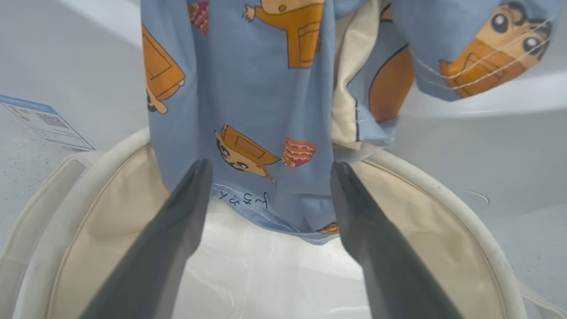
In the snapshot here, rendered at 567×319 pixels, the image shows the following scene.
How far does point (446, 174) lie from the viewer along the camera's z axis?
24.7 cm

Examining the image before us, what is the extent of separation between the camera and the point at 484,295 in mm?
176

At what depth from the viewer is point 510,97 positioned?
0.166m

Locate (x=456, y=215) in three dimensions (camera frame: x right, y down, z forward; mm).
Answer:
(104, 34, 178)

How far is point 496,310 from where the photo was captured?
0.565ft

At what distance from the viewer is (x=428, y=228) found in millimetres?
189

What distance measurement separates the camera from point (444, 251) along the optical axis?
18.6 centimetres

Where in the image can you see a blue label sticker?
[42,120]

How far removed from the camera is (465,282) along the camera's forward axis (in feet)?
0.590

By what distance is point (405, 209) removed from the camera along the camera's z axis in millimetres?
192
